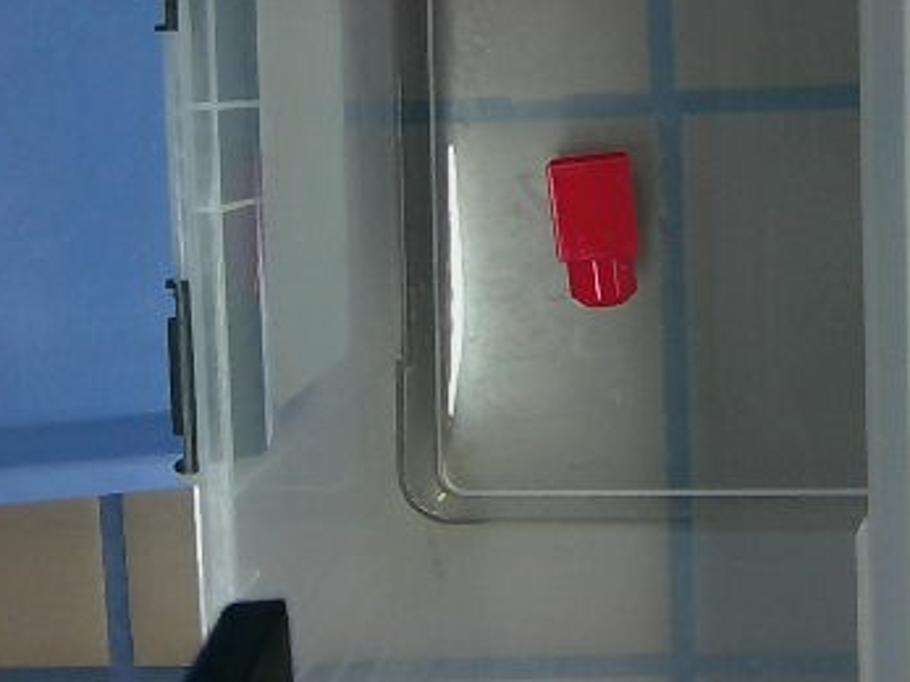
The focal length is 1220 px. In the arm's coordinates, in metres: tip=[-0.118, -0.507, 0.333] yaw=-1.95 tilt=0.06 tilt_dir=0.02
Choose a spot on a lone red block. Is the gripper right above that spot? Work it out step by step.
Lone red block: pixel (596, 224)
Going straight down, the gripper lands at: (619, 289)
Error right in the picture ≈ -0.008 m
Error up in the picture ≈ 0.026 m
Picture right, in the arm's axes = (cos(yaw), sin(yaw)) = (cos(-1.95), sin(-1.95)) = (-0.370, -0.929)
Picture up, in the arm's axes = (-sin(yaw), cos(yaw)) = (0.929, -0.370)
Move = error right * picture right + error up * picture up = -0.008 * (-0.370, -0.929) + 0.026 * (0.929, -0.370) = (0.027, -0.002) m
Goal = tip + move = (-0.118, -0.507) + (0.027, -0.002) = (-0.091, -0.509) m
Length of the move = sqrt(0.027^2 + (-0.002)^2) = 0.027 m
Lined up (within 0.02 m)? 0.027 >= 0.02, so no
